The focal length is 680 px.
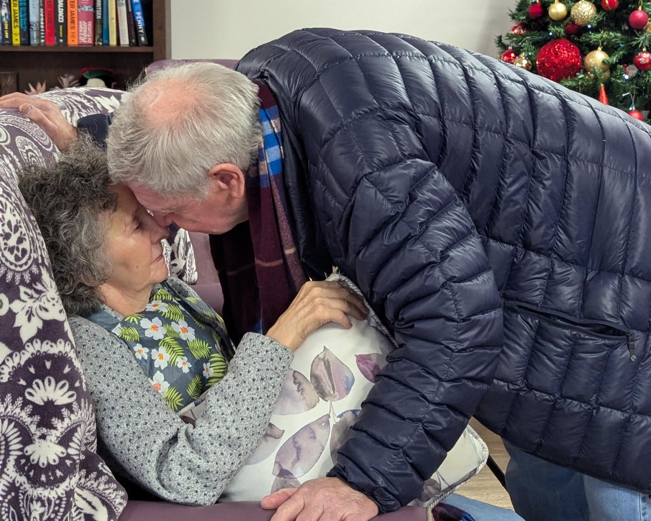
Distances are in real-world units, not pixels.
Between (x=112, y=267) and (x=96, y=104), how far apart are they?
0.76m

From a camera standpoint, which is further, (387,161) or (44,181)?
(44,181)

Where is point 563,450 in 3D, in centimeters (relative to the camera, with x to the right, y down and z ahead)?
(45, 36, 128)

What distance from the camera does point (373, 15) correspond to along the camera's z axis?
3.51 metres

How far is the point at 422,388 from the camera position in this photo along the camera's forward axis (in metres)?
1.05

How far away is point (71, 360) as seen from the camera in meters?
1.00

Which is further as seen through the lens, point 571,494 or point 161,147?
point 571,494

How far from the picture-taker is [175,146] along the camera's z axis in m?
1.10

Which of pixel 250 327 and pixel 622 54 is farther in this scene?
pixel 622 54

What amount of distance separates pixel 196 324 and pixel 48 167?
1.37 feet

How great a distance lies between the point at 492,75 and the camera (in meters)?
1.20

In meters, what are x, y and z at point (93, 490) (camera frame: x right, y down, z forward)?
(-0.34, 0.34, 1.01)

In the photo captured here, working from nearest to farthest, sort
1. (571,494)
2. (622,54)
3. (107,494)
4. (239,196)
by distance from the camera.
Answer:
(107,494)
(239,196)
(571,494)
(622,54)

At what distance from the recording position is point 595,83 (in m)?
2.76

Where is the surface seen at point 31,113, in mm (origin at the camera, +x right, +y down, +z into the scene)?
(-630, -314, 1465)

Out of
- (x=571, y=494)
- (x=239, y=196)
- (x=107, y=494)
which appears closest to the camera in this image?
(x=107, y=494)

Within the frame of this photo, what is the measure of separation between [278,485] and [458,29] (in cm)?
303

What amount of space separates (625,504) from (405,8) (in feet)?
9.35

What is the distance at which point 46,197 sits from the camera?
1.19 m

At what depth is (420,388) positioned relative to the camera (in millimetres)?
1047

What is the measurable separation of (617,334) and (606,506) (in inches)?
13.9

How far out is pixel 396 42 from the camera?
3.90ft

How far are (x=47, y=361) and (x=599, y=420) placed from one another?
96cm
